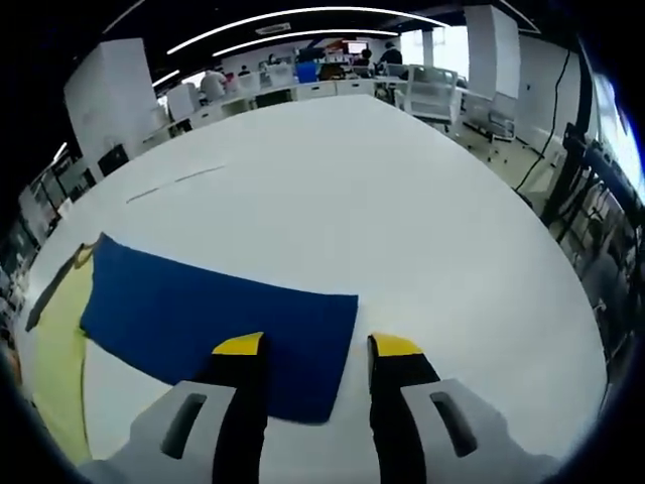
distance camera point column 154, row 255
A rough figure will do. 19 cm.
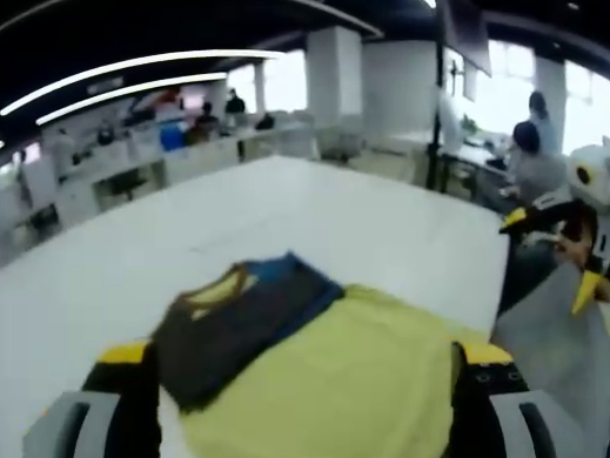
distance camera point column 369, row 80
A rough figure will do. 447 cm.
